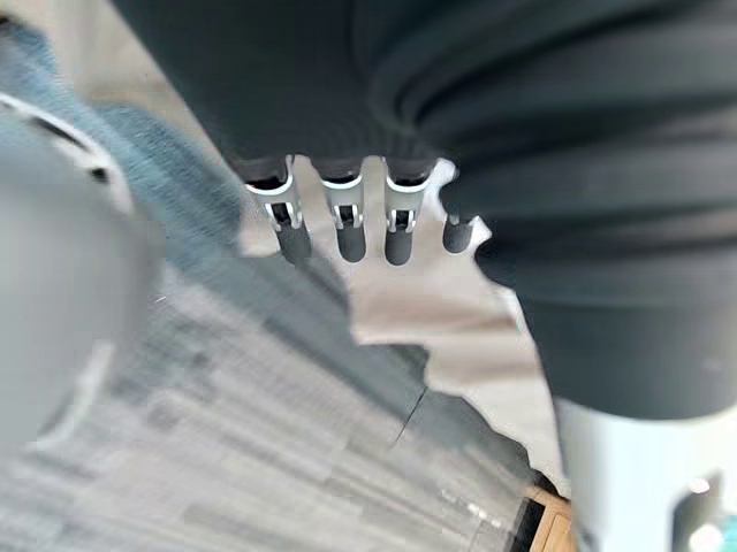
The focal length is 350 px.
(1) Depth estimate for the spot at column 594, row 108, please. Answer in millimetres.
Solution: About 45 mm.
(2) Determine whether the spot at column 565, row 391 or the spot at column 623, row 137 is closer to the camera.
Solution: The spot at column 623, row 137, it seems.
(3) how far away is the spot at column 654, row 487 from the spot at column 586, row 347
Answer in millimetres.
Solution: ~31 mm
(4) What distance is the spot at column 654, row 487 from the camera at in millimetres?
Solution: It's roughly 65 mm from the lens.
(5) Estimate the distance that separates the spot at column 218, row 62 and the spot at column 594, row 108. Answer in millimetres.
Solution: Estimated: 62 mm.
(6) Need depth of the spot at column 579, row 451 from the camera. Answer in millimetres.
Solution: Roughly 73 mm.
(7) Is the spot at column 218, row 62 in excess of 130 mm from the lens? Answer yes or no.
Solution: no
